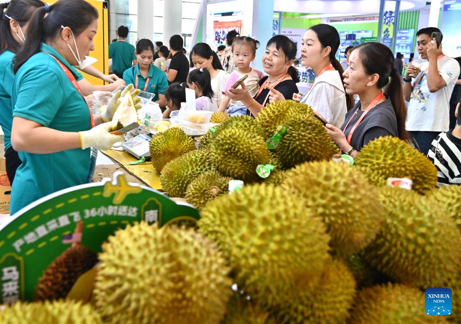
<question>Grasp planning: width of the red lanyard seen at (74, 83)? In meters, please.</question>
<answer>0.02</answer>
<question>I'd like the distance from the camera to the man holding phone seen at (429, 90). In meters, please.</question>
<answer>4.00</answer>
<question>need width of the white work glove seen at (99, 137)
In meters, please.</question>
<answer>0.08</answer>
